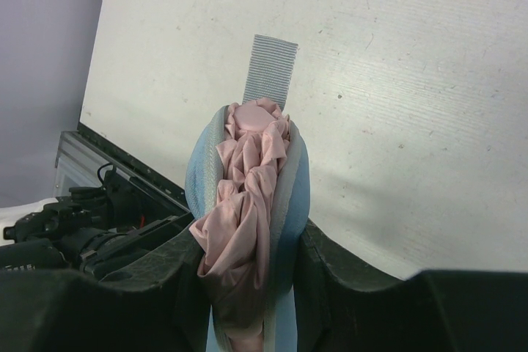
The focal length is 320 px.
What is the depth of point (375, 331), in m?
0.049
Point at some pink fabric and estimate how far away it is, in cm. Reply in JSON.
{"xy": [231, 231], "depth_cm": 10.1}
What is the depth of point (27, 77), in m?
0.612
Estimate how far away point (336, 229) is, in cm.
40.2
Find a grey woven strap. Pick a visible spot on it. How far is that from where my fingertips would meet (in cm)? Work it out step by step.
Where the fingertips would meet: at (253, 214), depth: about 14.9 cm
Grey woven strap: at (274, 51), depth: about 15.0 cm
Forward = object depth - fingertip depth = 15.0 - 14.9 = 0.1 cm
Right of the fingertips: about 1.0 cm
Down from the fingertips: about -7.7 cm
Straight-line distance = sqrt(forward^2 + right^2 + down^2) = sqrt(0.1^2 + 1.0^2 + (-7.7)^2) = 7.8 cm
